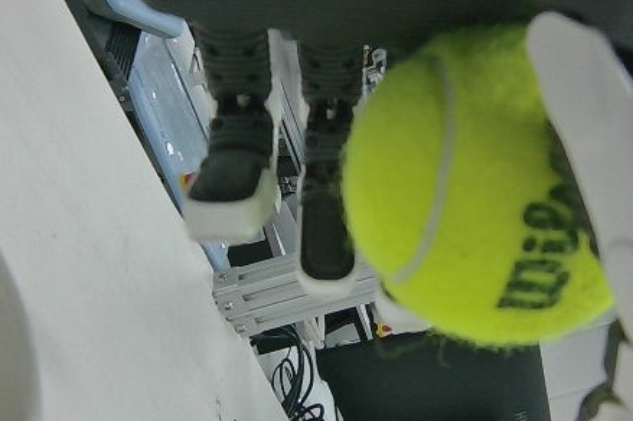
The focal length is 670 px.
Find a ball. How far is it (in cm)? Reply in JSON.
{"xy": [470, 204], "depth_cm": 10.3}
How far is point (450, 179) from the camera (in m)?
0.106
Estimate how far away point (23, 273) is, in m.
0.333
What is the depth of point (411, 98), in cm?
10.3
